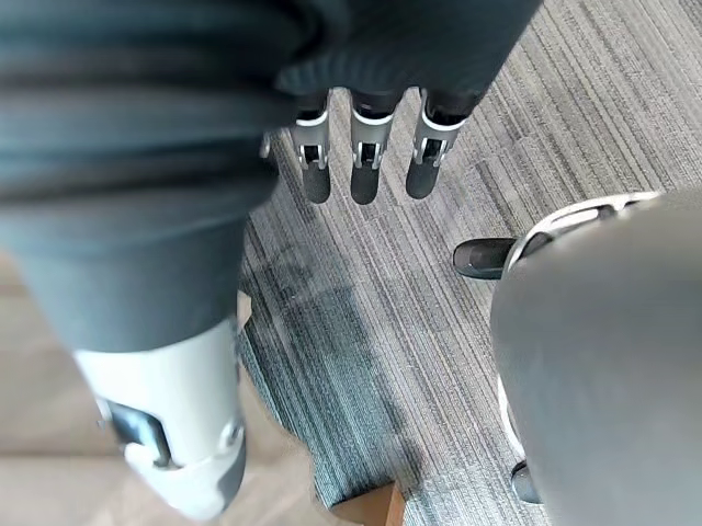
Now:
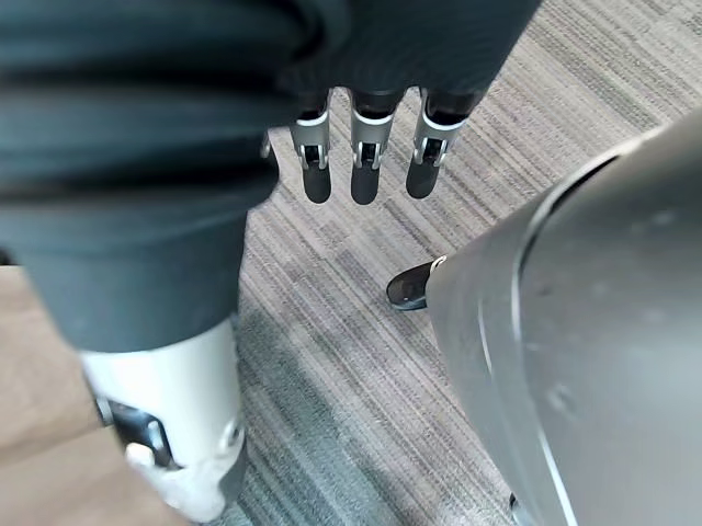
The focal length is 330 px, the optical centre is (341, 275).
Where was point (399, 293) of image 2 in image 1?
[466, 258]
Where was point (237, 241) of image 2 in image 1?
on the gripper
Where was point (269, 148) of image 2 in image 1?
on the gripper
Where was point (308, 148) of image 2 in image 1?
on the gripper
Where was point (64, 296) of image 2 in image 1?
on the gripper
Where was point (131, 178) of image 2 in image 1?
on the gripper
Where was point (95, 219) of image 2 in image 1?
on the gripper
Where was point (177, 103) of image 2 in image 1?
on the gripper
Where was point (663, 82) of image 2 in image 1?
out of view
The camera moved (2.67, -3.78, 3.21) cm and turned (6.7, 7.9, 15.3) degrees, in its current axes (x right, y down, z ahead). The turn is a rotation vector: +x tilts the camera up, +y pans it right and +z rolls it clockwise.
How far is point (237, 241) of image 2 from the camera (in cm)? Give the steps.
In image 1: it moves with the camera, so can't triangulate
Estimated depth: about 6.6 cm
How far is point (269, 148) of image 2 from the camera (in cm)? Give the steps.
In image 1: it moves with the camera, so can't triangulate
Estimated depth: about 6.7 cm
